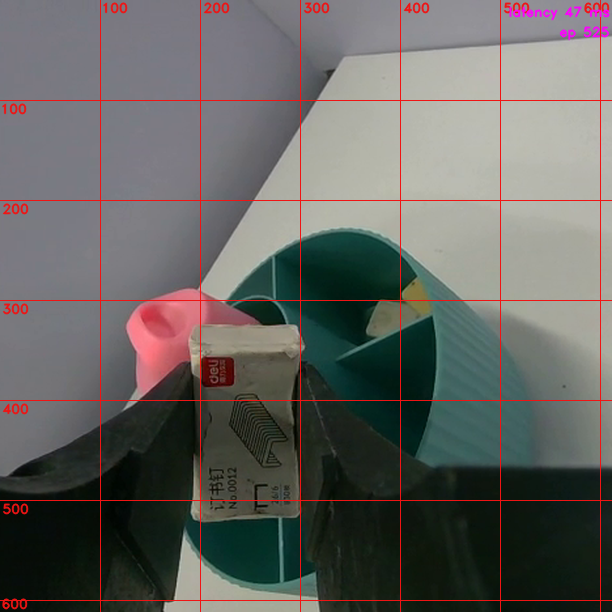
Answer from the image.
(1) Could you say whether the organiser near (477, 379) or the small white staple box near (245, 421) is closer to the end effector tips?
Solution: The small white staple box
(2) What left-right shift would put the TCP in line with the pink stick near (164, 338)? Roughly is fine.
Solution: Left 0.03 metres
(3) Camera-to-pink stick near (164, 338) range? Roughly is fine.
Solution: Approx. 0.17 metres
